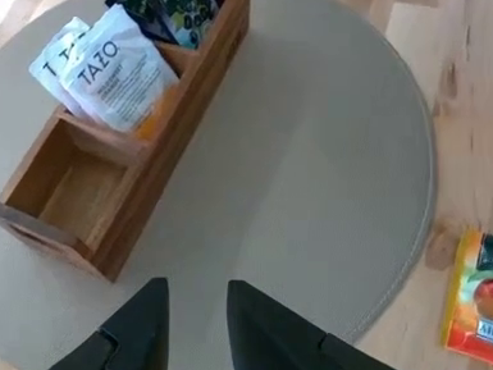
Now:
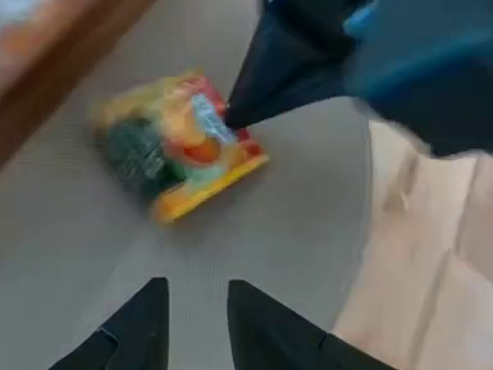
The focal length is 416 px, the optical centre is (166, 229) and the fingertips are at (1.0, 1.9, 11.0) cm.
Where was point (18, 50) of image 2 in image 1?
[150, 132]
